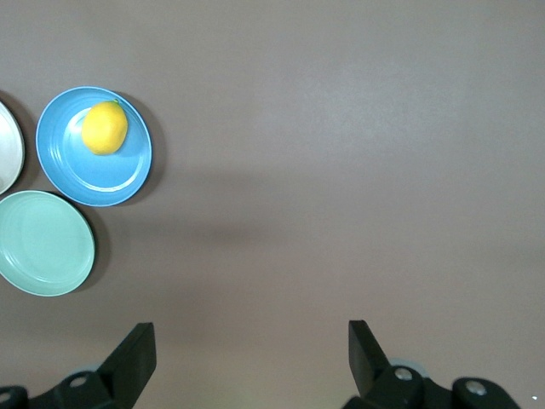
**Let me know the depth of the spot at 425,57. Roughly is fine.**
52 cm

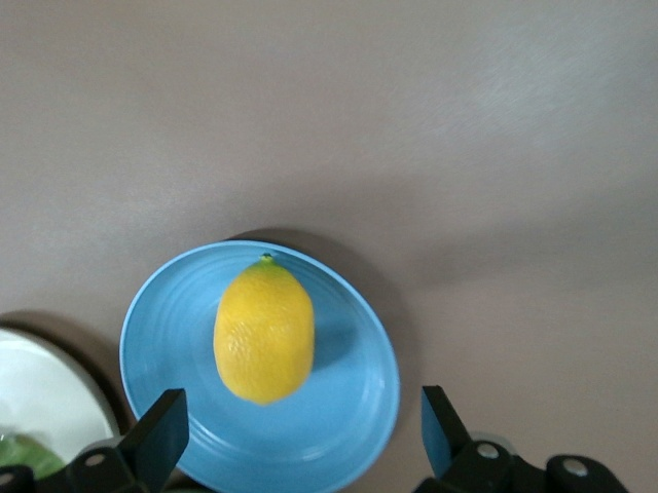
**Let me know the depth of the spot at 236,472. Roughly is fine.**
31 cm

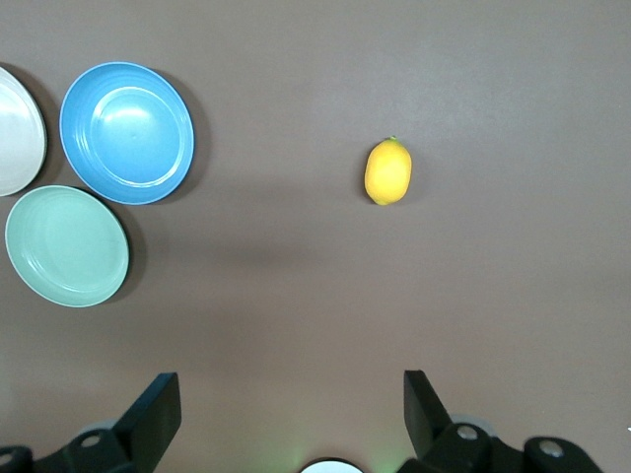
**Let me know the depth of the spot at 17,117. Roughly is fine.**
57 cm

